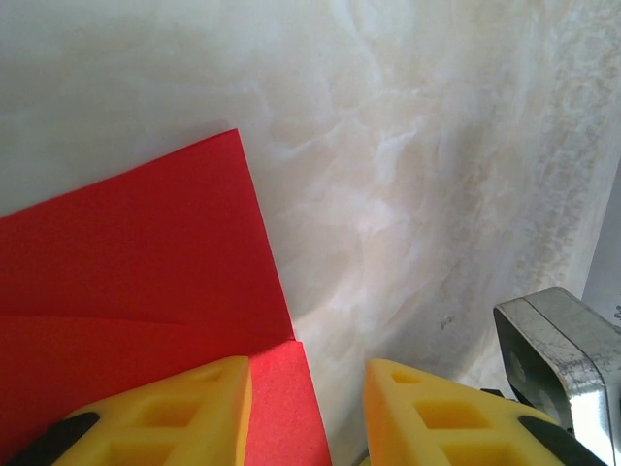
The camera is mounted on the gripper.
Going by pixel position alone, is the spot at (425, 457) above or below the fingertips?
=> below
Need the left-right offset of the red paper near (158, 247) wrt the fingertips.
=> left by 28 millimetres
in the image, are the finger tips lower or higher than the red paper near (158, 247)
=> lower
